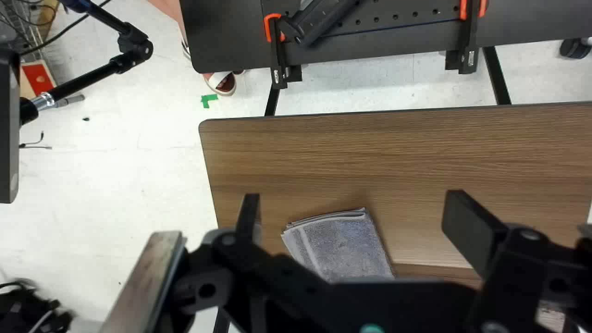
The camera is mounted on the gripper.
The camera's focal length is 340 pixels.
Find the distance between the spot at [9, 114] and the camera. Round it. About 0.4 meters
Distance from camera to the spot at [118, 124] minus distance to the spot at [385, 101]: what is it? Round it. About 0.3 meters
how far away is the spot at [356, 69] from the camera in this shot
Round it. About 1.2 meters
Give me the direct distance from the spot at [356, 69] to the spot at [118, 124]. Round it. About 1.1 meters
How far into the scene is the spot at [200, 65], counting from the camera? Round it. About 0.6 meters
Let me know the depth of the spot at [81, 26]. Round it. About 1.4 meters
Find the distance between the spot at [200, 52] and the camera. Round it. About 0.6 meters
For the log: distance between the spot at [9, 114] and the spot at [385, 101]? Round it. About 1.1 meters
